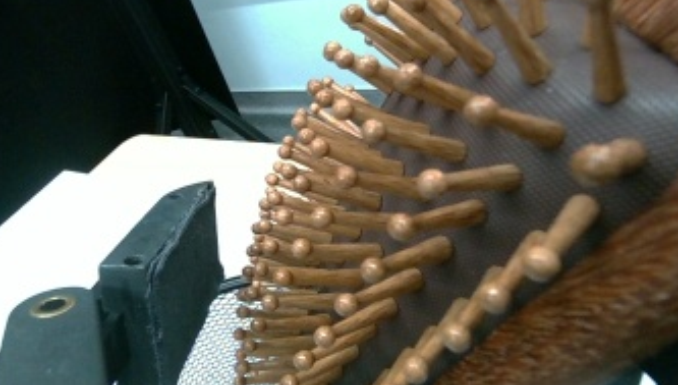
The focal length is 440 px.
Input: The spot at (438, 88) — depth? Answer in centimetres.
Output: 6.5
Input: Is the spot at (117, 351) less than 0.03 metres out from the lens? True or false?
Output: False.
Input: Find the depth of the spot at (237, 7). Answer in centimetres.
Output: 144.9
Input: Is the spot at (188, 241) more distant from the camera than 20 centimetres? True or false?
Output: False.
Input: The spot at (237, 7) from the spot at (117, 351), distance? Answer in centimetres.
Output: 155.5
